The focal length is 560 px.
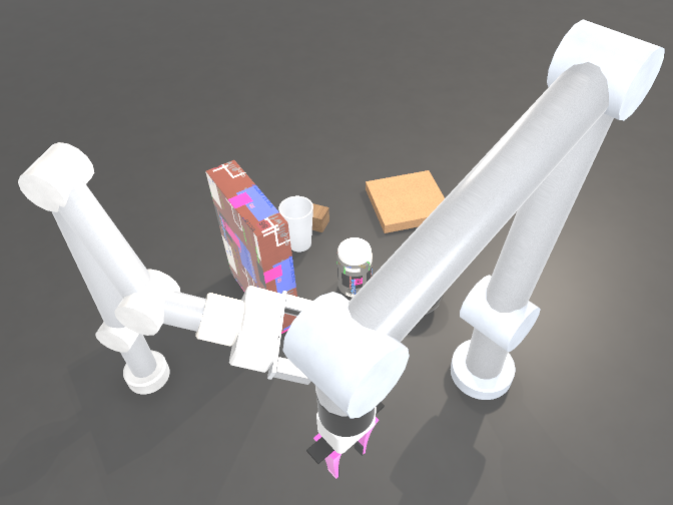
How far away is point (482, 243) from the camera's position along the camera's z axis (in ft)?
1.93

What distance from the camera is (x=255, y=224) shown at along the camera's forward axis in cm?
93.2

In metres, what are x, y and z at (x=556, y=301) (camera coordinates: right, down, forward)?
(0.460, 0.102, 1.165)

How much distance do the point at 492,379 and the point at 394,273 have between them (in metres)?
0.54

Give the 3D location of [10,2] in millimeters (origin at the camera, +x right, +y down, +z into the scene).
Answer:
(-1272, -976, 2228)

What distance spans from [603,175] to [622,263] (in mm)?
305

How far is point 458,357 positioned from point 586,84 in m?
0.57

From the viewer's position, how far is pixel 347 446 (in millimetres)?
662

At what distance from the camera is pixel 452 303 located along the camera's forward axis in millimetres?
1170

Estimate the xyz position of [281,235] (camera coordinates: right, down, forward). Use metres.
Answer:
(-0.091, -0.028, 0.947)

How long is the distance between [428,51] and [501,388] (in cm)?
128.5

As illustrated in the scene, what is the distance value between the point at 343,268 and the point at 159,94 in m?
0.98

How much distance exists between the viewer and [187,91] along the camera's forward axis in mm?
1756

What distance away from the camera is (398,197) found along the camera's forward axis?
135.6 centimetres

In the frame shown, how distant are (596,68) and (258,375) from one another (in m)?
0.76

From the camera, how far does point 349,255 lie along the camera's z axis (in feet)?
3.65

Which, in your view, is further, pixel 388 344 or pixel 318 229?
pixel 318 229

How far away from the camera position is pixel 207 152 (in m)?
1.54

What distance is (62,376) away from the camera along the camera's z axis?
108.0 cm
